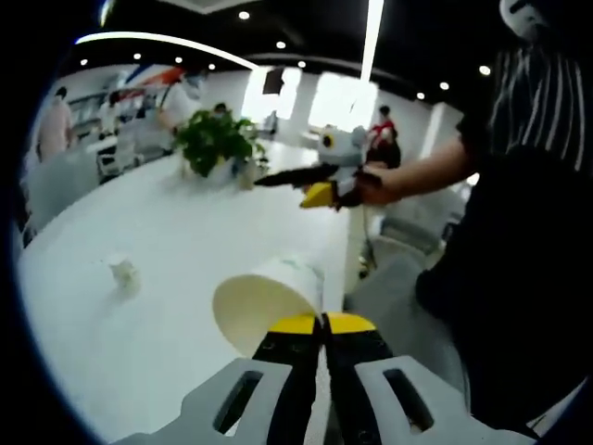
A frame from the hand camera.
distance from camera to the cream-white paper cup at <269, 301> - 9.6 cm
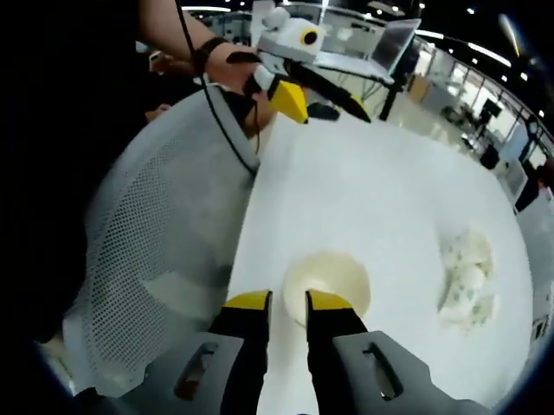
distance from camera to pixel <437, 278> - 21.7 cm
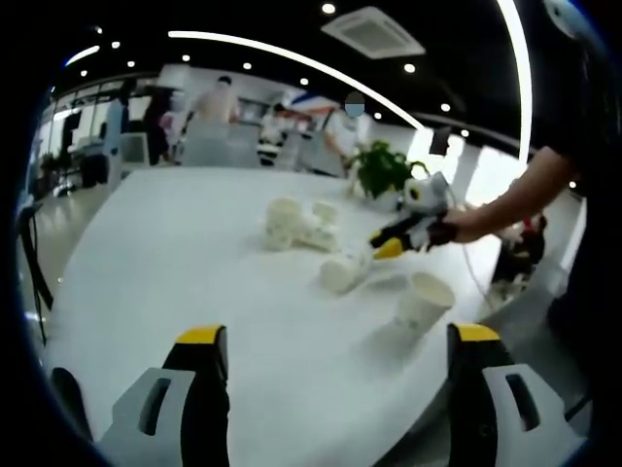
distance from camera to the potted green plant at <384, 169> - 77.4 cm
